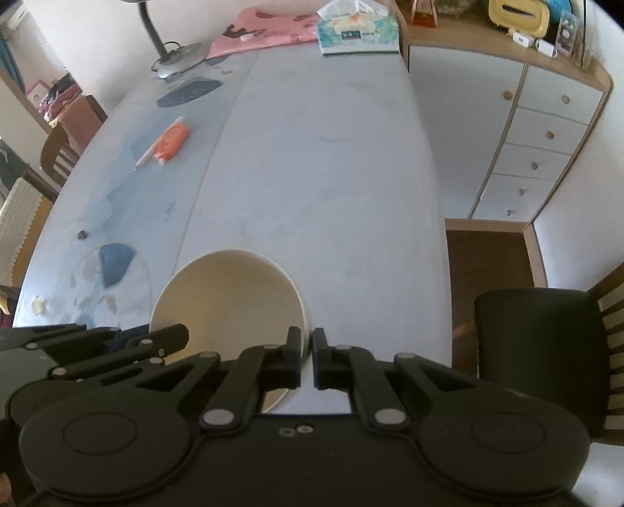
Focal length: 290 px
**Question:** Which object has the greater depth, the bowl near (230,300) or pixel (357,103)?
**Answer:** Pixel (357,103).

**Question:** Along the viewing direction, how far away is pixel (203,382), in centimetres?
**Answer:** I'd say 7.5 cm.

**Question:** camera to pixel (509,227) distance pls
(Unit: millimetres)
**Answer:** 982 mm.

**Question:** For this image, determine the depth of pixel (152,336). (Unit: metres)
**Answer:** Close to 0.158 m.

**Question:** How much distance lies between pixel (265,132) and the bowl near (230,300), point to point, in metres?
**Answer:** roughly 0.314 m

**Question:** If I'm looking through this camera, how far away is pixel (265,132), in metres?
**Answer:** 0.408 m or so.

